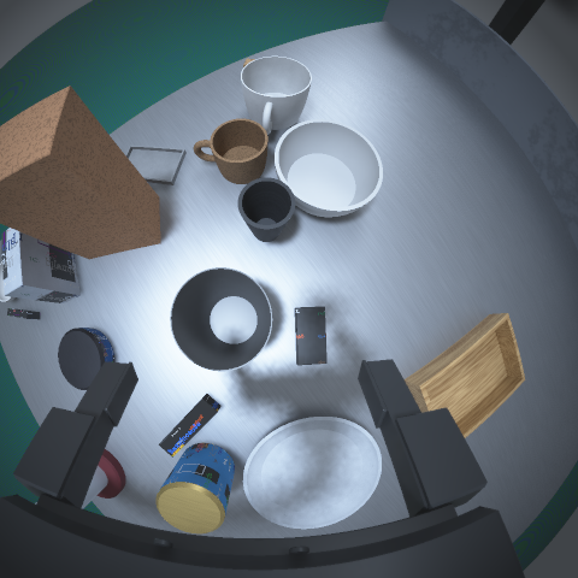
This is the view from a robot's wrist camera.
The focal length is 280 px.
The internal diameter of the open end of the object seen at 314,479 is 17.7 cm.
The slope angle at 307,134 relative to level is 78°.
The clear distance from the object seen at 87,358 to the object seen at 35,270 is 4.9 cm.
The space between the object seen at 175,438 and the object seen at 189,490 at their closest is 0.7 cm.
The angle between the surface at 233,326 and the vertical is 90°.
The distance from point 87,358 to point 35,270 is 13.0 cm.
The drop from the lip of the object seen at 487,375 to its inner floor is 3.7 cm.
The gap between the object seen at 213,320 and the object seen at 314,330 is 4.0 cm.
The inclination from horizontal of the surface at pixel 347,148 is 73°.
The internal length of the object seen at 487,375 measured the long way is 17.6 cm.
